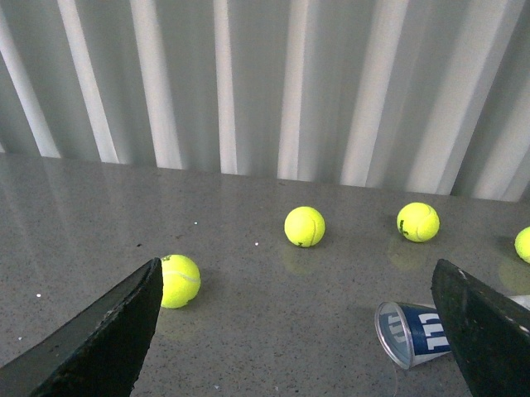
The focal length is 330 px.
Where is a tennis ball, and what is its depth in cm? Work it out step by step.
Pixel: (304, 227)
Edge pixels: (284, 227), (325, 227)
Apparent size = 325 - 284 = 41 px
Actual size ~ 6.6 cm
Distance from the camera = focal length * actual size / apparent size = 330 * 6.6 / 41 = 53.1 cm
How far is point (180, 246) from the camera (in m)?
0.542
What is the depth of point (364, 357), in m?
0.383
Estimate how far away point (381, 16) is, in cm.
57.3
